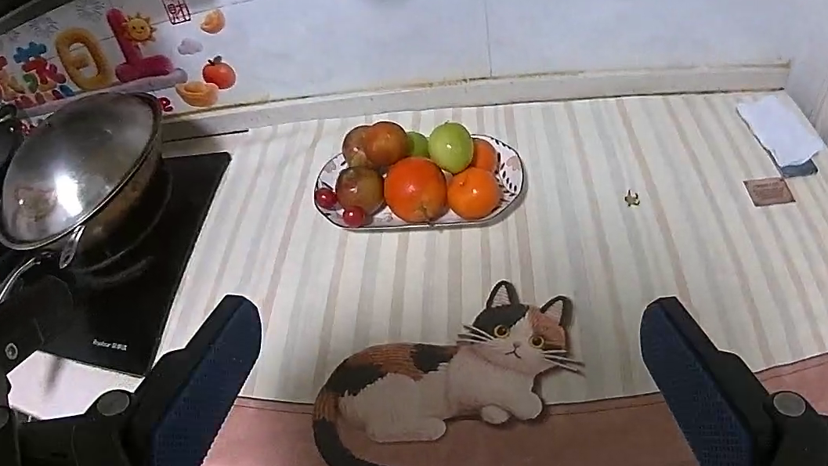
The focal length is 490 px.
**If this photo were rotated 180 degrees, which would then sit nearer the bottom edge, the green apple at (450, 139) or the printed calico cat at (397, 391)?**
The green apple

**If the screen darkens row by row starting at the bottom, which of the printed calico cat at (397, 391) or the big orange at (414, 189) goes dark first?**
The printed calico cat

